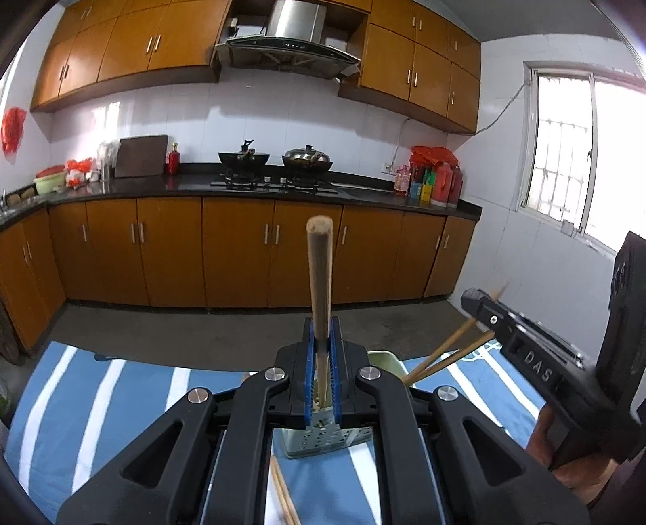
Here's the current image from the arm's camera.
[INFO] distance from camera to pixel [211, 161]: 151.7 cm
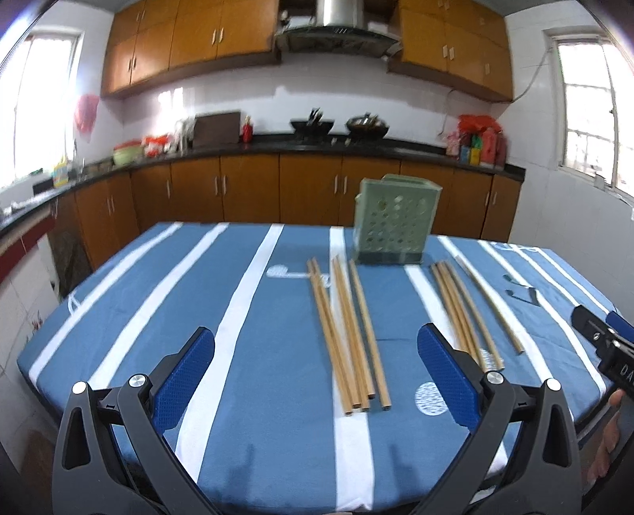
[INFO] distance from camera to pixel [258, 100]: 165.0 cm
